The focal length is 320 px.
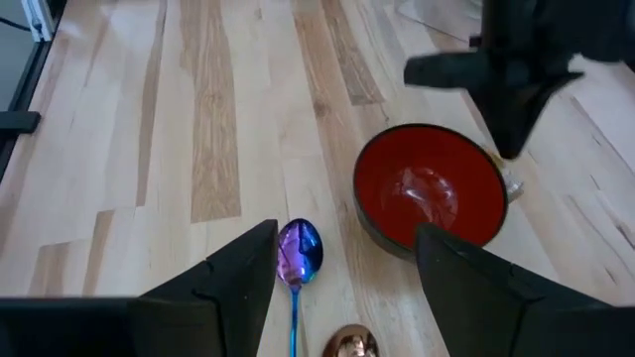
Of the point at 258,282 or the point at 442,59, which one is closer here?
the point at 258,282

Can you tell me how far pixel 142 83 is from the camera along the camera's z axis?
38.4 cm

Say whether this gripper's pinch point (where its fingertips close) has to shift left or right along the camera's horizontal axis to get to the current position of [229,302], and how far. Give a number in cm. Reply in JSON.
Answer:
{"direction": "left", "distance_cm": 2.8}

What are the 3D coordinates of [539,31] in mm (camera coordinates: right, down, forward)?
(149, -101, 216)

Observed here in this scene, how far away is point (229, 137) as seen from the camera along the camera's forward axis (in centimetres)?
34.5

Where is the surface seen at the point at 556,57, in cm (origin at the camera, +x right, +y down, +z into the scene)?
(16.9, -8.8, 22.7)

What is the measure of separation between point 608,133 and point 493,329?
41.1 cm

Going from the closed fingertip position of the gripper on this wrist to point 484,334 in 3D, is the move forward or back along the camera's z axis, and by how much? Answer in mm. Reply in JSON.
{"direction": "back", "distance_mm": 41}

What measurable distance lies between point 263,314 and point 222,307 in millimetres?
33

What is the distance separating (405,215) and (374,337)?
3.88 inches

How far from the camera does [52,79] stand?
15.20 inches

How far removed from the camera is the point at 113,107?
364 millimetres

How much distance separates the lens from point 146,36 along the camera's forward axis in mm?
428

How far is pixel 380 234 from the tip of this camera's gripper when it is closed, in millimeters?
118

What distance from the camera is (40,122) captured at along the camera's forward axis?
1.157ft

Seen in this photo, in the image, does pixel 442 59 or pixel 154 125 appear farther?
pixel 154 125

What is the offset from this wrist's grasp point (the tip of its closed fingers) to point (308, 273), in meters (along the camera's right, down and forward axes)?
(-0.019, 0.057, 0.152)

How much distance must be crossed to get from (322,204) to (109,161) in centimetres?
22.3

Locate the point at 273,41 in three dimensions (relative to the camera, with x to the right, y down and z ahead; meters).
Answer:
(-0.059, -0.184, 0.424)

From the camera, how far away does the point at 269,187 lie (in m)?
0.315

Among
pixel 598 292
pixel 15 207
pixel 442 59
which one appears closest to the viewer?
pixel 442 59

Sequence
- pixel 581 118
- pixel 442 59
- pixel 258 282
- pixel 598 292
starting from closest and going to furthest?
1. pixel 258 282
2. pixel 442 59
3. pixel 598 292
4. pixel 581 118

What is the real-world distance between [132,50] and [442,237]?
0.464m

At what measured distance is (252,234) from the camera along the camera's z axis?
0.299 ft

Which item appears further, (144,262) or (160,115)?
(160,115)

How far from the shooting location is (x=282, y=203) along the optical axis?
306 millimetres

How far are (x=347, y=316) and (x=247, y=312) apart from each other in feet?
0.662
